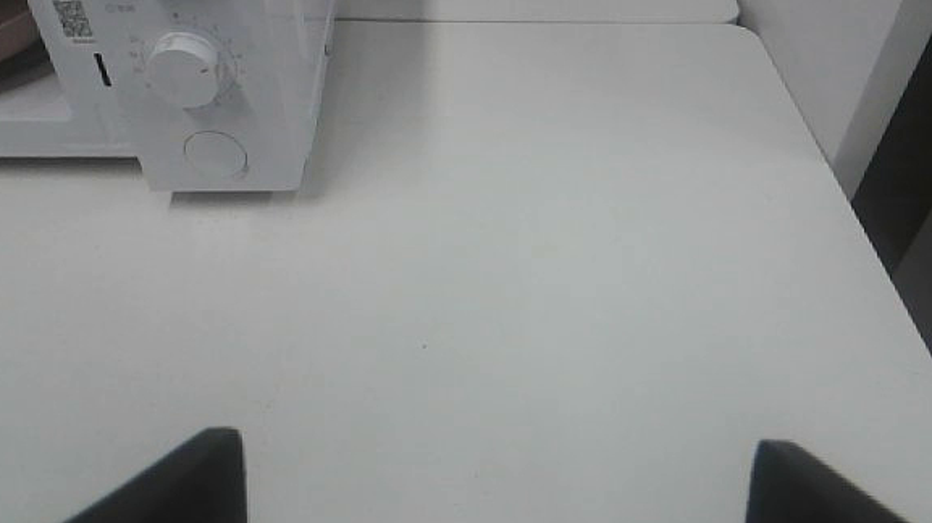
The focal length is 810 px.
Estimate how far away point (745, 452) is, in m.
0.411
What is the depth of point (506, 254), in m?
0.504
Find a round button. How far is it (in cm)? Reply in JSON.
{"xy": [217, 155], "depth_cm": 48.8}
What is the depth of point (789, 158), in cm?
58.5
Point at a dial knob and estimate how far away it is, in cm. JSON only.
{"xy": [188, 75], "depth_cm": 43.2}
